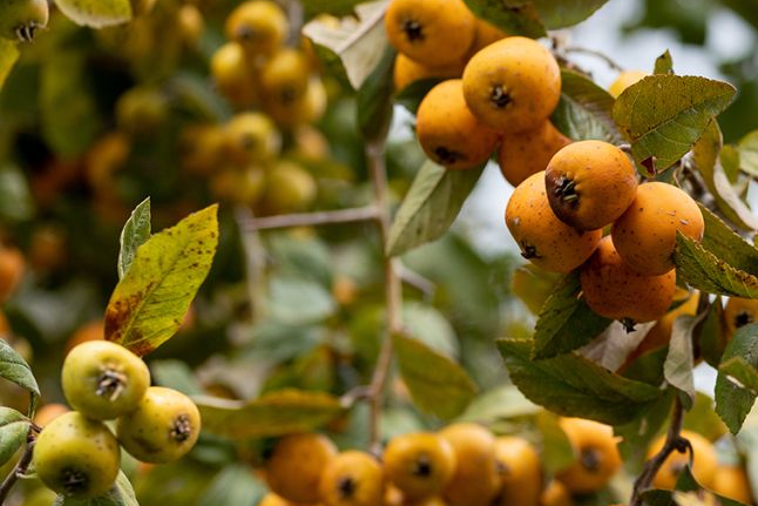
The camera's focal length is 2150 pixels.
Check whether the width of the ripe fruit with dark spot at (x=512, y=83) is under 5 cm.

yes

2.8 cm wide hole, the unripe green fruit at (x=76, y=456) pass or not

yes

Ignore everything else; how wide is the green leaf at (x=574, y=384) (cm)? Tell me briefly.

For the green leaf at (x=574, y=384), the width is 1.4 cm.

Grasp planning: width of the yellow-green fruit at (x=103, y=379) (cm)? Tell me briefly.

The yellow-green fruit at (x=103, y=379) is approximately 1.8 cm in width.

